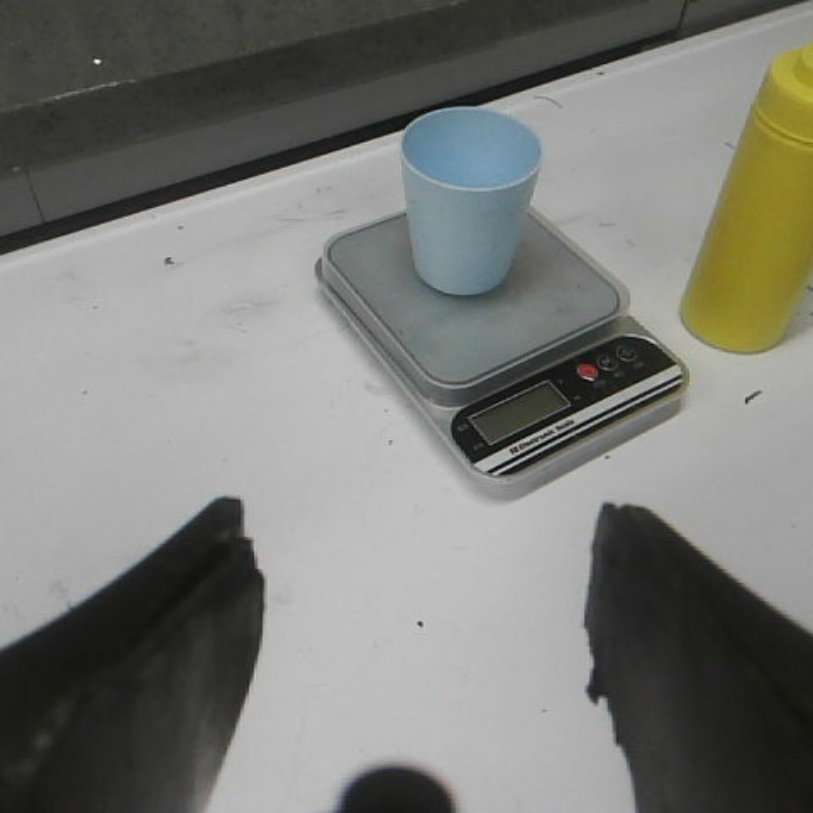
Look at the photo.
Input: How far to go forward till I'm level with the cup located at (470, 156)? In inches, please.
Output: About 14.9 in
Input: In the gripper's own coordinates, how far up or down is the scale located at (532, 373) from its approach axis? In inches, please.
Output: Down 3.5 in
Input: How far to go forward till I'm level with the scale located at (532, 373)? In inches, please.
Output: About 13.0 in
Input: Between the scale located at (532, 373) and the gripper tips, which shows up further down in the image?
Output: The gripper tips
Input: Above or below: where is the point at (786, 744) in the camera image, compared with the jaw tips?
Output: Below
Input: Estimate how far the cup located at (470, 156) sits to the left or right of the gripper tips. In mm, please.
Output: Right 25 mm
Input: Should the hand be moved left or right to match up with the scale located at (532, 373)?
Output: Right
